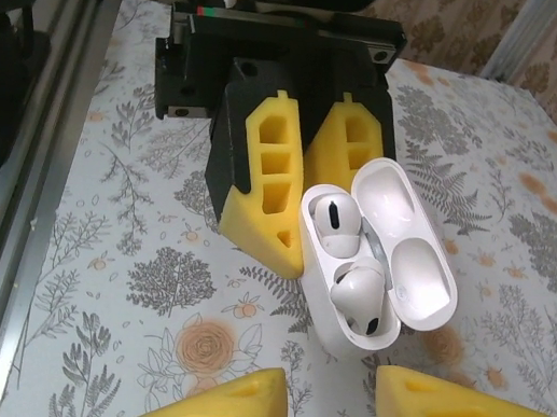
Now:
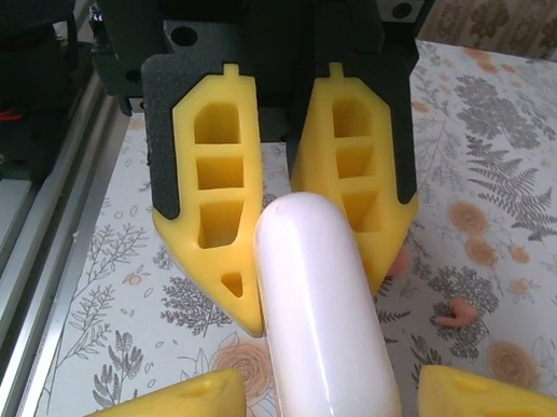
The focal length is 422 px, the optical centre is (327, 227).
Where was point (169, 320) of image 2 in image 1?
[135, 302]
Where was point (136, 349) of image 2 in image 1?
[103, 329]
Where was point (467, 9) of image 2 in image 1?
[407, 24]
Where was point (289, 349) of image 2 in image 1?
moved
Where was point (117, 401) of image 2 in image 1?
[87, 376]
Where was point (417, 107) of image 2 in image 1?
hidden
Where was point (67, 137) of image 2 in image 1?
[22, 125]
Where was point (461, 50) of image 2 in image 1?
[402, 62]
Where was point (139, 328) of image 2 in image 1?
[106, 309]
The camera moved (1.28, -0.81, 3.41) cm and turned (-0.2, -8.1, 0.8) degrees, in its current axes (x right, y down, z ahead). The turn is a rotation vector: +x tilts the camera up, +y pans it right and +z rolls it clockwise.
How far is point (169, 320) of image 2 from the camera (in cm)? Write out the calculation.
Match in image 1: (135, 302)
Lens distortion: small
With the camera's turn undone = (135, 302) rotated by (0.2, 8.1, -0.8) degrees = (204, 299)
Disparity in x = 204 − 169 = 35 px
Pixels from centre = 204 − 327 = -123 px
Depth = (focal length × move right − pixels from centre × move ahead) / disparity = (422 × 1.28 − (-123) × 3.41) / 35 = (540.16 − (-419.43)) / 35 = 959.59 / 35 = 27.4 cm
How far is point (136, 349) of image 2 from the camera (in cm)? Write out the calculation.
Match in image 1: (103, 329)
Lens distortion: small
With the camera's turn undone = (103, 329) rotated by (0.2, 8.1, -0.8) degrees = (176, 324)
Disparity in x = 176 − 136 = 40 px
Pixels from centre = 176 − 327 = -151 px
Depth = (focal length × move right − pixels from centre × move ahead) / disparity = (422 × 1.28 − (-151) × 3.41) / 40 = (540.16 − (-514.91)) / 40 = 1055.07 / 40 = 26.4 cm
